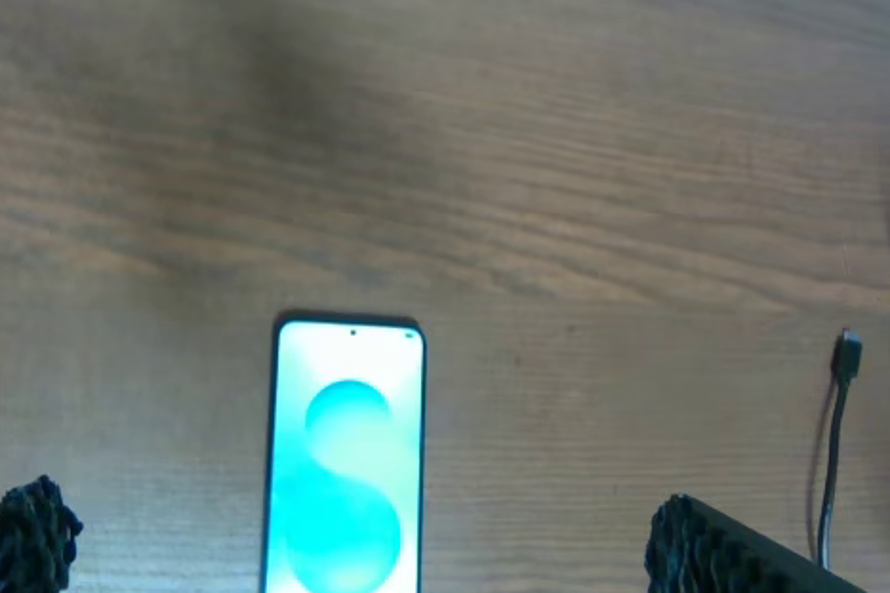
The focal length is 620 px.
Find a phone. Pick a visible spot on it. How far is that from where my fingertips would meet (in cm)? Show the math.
Where the fingertips would meet: pixel (353, 532), depth ≈ 9.5 cm
Phone: pixel (347, 386), depth ≈ 29.8 cm
Ahead = object depth − fingertip depth = 29.8 − 9.5 = 20.3 cm
Right of the fingertips ≈ -0.5 cm
Down from the fingertips ≈ 0.1 cm
Total distance = √(ahead² + right² + down²) = √(20.3² + (-0.5)² + 0.1²) = 20.3 cm
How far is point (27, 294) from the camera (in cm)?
27.6
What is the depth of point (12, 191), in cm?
27.9
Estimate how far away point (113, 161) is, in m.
0.29
